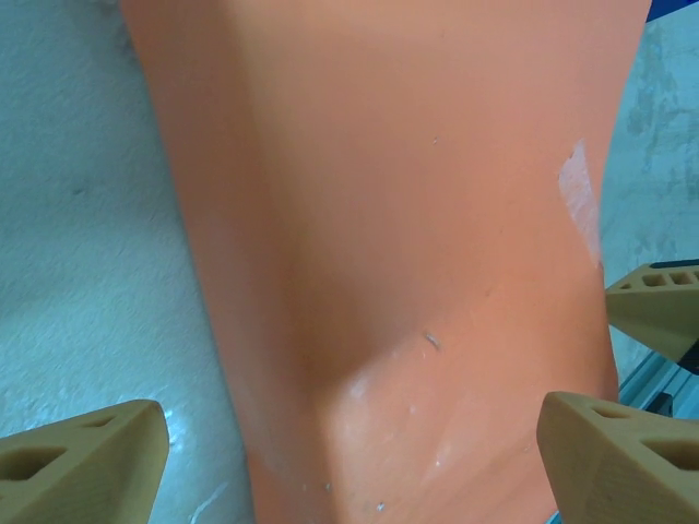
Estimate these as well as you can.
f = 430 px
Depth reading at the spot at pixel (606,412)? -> around 80 millimetres
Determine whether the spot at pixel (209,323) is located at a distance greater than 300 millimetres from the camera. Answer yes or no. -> no
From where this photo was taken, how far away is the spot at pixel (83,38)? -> around 124 millimetres
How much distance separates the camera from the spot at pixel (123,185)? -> around 133 millimetres
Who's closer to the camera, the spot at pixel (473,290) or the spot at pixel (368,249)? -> the spot at pixel (368,249)
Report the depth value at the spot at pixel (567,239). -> around 156 millimetres
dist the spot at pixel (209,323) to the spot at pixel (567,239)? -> around 135 millimetres
